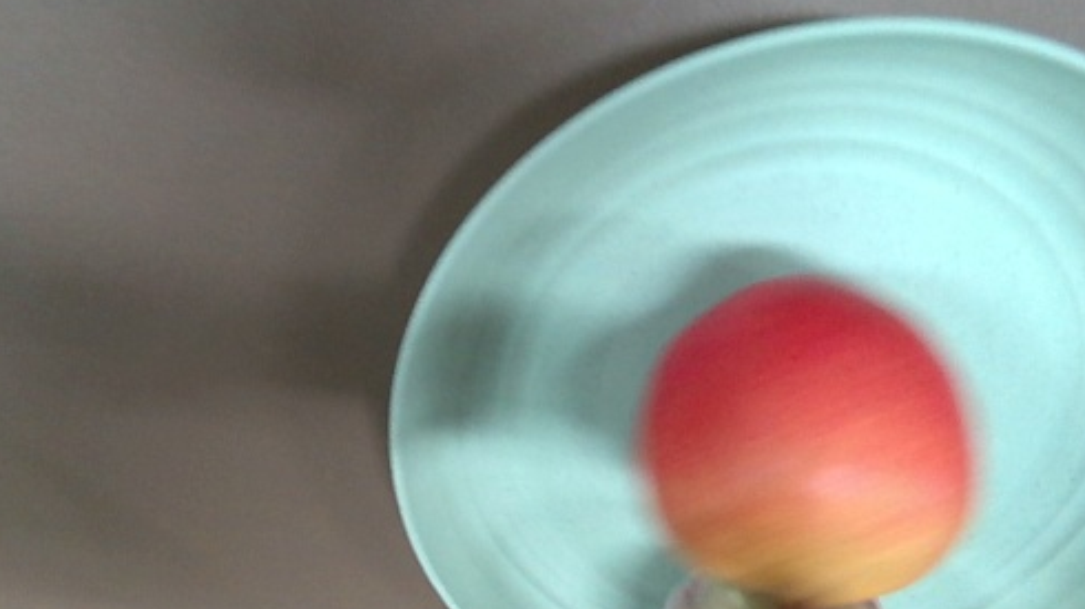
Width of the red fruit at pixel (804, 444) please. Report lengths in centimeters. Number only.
6.8
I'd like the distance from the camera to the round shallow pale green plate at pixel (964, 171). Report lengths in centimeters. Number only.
20.6
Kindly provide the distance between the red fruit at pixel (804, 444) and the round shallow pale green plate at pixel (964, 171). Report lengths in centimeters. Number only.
8.4
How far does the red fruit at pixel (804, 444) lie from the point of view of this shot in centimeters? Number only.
18.2
